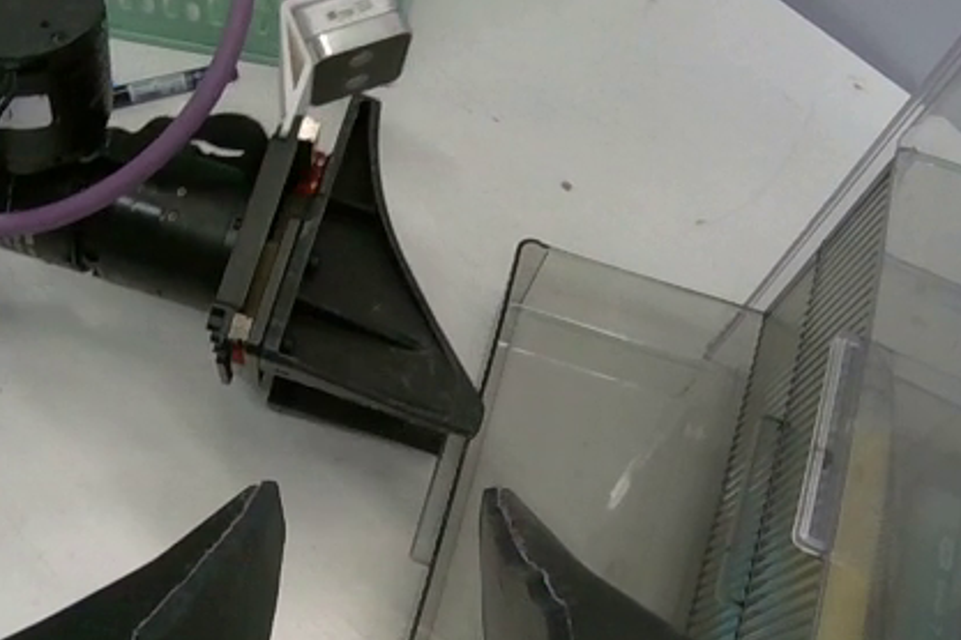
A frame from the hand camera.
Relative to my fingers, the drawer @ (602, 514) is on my right.
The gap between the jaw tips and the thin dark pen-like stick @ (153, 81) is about 396 mm.
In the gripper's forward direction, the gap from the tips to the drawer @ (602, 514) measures 136 mm.
